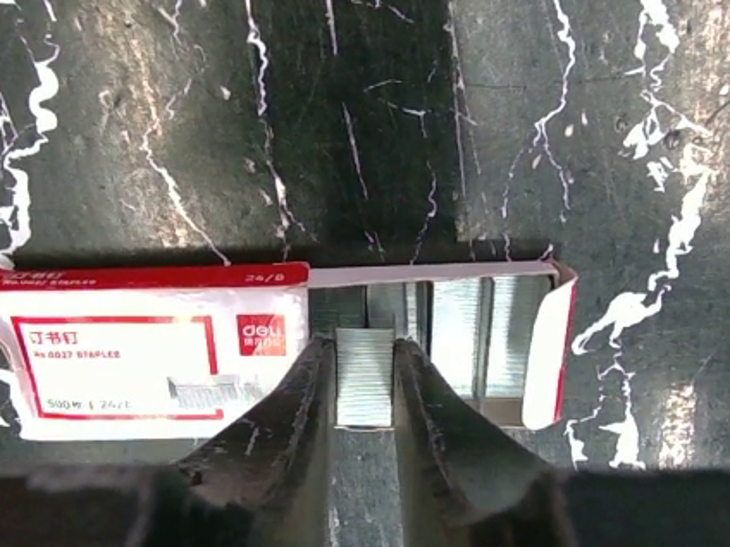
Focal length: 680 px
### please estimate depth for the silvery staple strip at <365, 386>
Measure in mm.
157 mm

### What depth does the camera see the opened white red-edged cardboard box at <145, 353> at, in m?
0.145 m

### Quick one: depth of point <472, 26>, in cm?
12.8 cm

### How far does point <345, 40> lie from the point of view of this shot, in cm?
12.8 cm

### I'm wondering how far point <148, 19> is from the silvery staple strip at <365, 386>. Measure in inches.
3.5 in

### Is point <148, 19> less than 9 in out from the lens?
yes

